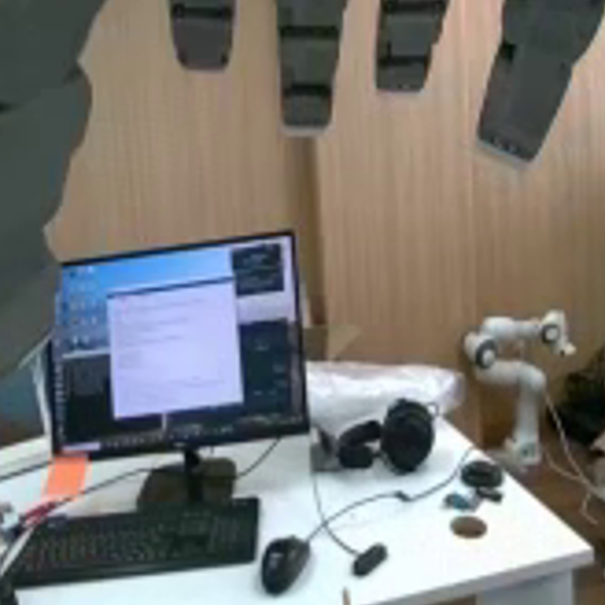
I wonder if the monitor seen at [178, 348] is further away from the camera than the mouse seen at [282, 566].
Yep
